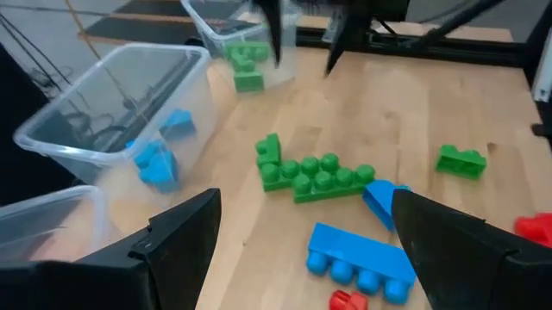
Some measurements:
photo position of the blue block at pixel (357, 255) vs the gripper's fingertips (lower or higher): lower
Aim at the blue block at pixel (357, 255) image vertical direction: down
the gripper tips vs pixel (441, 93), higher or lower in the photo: lower
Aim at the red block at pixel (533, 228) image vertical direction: down
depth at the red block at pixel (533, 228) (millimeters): 349
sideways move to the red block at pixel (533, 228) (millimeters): right 311
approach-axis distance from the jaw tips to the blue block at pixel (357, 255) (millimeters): 186
